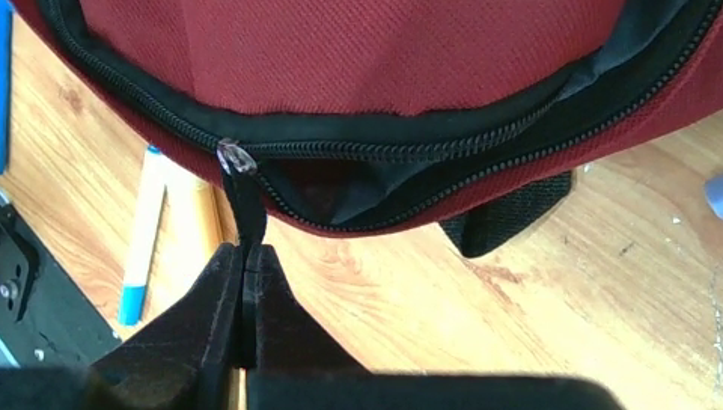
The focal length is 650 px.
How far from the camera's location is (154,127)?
0.17 m

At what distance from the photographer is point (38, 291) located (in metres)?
0.43

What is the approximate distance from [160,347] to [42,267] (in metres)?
0.40

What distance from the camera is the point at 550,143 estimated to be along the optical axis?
0.14m

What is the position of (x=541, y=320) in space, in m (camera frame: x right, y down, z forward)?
(0.062, 0.040, 0.241)

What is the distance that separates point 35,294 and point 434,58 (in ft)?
1.32

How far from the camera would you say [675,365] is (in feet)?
0.72

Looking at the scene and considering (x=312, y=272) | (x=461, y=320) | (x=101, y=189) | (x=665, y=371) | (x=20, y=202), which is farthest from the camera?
(x=20, y=202)

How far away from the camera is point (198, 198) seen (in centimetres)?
30.7

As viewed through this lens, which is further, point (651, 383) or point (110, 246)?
point (110, 246)

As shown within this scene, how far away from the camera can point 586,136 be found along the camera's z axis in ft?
0.48

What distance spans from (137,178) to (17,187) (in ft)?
0.46

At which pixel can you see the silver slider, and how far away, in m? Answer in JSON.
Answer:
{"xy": [234, 157], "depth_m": 0.154}

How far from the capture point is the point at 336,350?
8.7cm

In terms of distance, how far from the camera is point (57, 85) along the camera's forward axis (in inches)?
14.61

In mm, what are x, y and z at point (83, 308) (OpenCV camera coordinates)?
(-183, 68, 408)

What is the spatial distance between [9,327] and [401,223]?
0.43 m

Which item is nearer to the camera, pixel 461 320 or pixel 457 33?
pixel 457 33
